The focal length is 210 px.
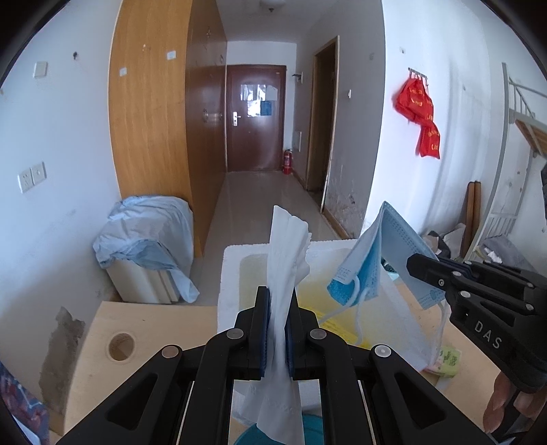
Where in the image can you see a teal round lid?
[249,437]

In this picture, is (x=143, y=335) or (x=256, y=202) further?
(x=256, y=202)

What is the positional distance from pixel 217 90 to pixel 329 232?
2.241 meters

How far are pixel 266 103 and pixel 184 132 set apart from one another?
2.631 m

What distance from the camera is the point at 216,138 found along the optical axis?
2.375 metres

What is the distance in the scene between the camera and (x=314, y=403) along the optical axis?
0.337 feet

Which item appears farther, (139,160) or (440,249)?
(440,249)

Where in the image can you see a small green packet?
(448, 360)

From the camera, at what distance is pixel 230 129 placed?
327.4 cm

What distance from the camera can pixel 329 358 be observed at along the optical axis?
0.200 feet

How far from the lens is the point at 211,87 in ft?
5.724

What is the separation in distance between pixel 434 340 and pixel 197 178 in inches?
65.09

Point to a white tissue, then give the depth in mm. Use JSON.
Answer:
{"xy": [284, 261], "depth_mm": 127}

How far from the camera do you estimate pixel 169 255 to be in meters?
1.045

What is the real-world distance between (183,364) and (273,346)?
4.7cm

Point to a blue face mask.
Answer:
(382, 250)

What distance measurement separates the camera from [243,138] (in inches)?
133.51

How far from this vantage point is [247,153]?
3.549 metres

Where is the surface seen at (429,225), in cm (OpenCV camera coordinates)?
(152.8, -13.0, 166.2)

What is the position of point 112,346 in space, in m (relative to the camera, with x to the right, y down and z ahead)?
(-0.286, 0.189, 0.251)

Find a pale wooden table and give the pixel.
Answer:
(95, 328)

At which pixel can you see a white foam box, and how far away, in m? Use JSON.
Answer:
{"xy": [229, 274], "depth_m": 0.204}

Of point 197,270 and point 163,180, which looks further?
point 197,270
